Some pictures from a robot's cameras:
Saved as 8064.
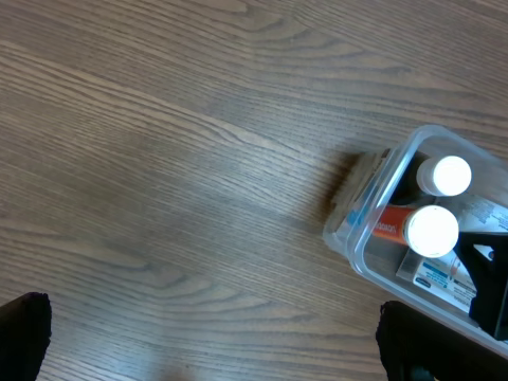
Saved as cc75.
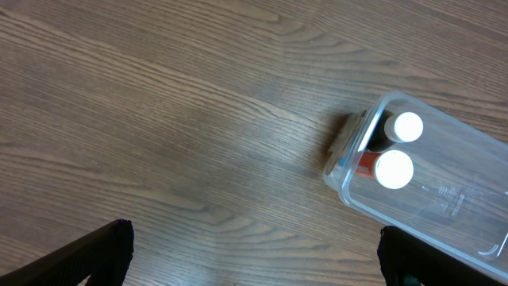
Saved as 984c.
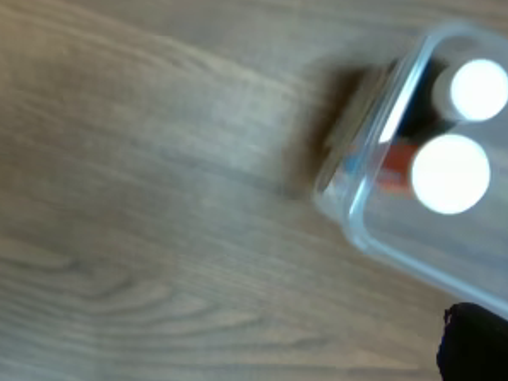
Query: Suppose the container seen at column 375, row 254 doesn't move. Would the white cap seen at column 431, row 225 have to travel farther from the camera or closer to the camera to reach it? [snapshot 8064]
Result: farther
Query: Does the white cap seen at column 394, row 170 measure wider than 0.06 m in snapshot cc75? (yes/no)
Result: No
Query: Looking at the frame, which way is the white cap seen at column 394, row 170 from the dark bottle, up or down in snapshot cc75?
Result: down
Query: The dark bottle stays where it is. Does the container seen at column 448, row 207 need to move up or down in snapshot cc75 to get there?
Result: up
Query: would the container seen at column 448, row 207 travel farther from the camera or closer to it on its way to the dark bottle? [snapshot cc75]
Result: closer
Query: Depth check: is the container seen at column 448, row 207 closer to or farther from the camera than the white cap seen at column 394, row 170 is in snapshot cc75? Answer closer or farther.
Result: farther
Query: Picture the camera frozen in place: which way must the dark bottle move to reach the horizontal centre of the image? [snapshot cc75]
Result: left
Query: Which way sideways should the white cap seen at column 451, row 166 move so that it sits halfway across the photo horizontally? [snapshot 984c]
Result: left
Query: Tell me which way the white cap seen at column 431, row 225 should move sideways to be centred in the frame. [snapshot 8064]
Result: left
